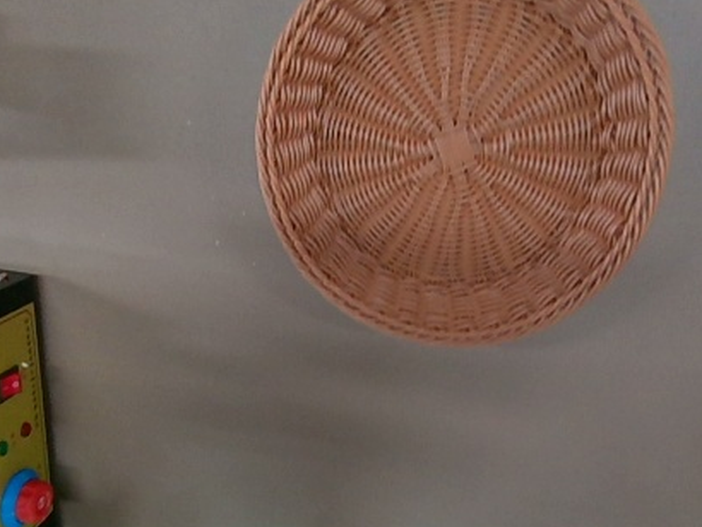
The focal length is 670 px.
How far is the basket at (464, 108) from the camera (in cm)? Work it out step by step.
Physical size ≈ 29.0 cm
Opposite edges: (257, 143), (670, 143)
Size in the image = 670 − 257 = 413 px
Distance = focal length × physical size / size in the image = 670 × 29.0 / 413 = 47.0 cm
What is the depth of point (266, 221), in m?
0.564
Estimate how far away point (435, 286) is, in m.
0.552
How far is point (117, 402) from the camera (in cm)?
65.2
